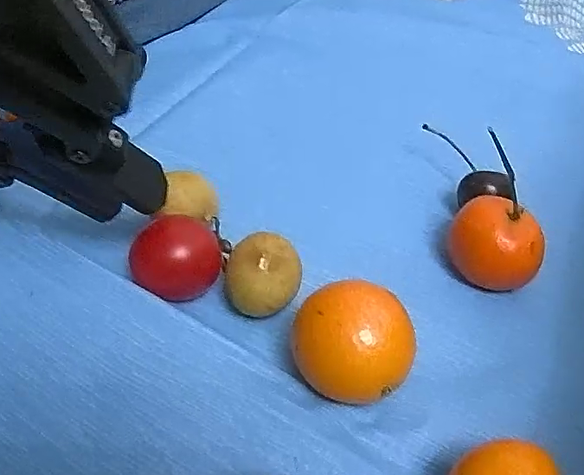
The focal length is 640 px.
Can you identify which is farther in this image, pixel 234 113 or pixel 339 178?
pixel 234 113

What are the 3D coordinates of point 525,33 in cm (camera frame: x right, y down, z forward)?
(16.9, -15.5, 43.9)

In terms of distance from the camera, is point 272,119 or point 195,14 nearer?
point 272,119

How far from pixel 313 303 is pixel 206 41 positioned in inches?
9.49

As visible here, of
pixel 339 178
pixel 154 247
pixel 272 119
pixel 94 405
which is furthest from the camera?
pixel 272 119

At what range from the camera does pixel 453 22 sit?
42.6 cm

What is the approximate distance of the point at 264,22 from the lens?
0.406 m

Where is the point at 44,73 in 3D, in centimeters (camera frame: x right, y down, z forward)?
(-5.4, -3.8, 13.4)

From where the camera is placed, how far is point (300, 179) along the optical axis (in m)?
0.289

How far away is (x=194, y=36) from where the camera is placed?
392mm

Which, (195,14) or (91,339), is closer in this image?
(91,339)

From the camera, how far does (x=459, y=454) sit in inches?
7.63

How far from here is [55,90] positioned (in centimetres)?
14.1

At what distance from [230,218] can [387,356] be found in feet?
0.337

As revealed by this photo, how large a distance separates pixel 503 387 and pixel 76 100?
0.167 meters

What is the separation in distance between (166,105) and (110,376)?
17.0 cm

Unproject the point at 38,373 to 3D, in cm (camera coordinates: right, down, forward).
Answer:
(-8.4, 4.3, 19.9)

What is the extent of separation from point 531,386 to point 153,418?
0.436 feet

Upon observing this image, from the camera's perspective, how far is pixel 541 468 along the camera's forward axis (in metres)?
0.162

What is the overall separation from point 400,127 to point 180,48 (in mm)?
145

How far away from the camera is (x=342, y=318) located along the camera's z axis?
193 millimetres

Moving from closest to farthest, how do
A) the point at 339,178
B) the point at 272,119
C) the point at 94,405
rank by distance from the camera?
the point at 94,405 < the point at 339,178 < the point at 272,119

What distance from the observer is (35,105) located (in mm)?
146
